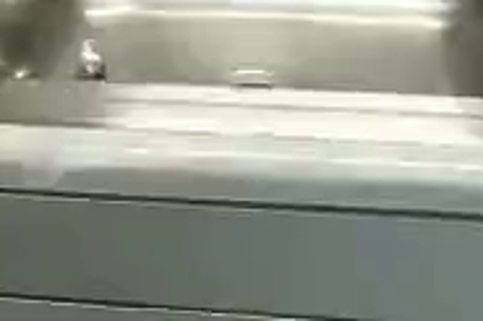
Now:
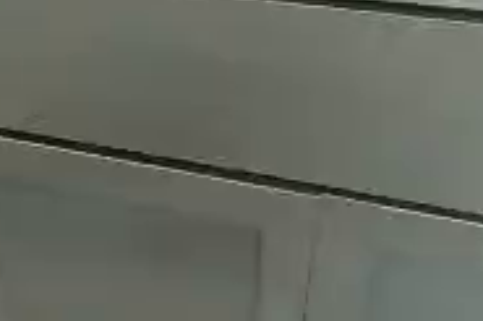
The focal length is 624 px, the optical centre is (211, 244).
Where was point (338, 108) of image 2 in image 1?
[136, 260]
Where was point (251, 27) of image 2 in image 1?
[25, 214]
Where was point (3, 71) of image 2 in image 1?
out of view
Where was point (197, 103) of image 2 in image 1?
out of view
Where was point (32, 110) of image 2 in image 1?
out of view
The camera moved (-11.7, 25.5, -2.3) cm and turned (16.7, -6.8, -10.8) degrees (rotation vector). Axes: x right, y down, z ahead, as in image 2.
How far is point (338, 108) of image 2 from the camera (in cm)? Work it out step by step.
Match in image 1: (136, 260)
Lens distortion: small
Without the rotation = (136, 260) rotated by (-16.7, 6.8, 10.8) degrees = (189, 439)
Disparity in y = 439 - 108 = 331 px
Pixels from centre = 439 - 244 = 195 px
Depth = (focal length × move down - pixels from centre × move ahead) / disparity = (624 × 25.5 - 195 × (-2.3)) / 331 = (15912 - (-448.5)) / 331 = 16360.5 / 331 = 49.4 cm
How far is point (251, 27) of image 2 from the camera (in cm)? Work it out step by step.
Match in image 1: (25, 214)
Lens distortion: small
Without the rotation = (25, 214) rotated by (-16.7, 6.8, 10.8) degrees = (92, 369)
Disparity in y = 369 - 27 = 342 px
Pixels from centre = 369 - 244 = 125 px
Depth = (focal length × move down - pixels from centre × move ahead) / disparity = (624 × 25.5 - 125 × (-2.3)) / 342 = (15912 - (-287.5)) / 342 = 16199.5 / 342 = 47.4 cm
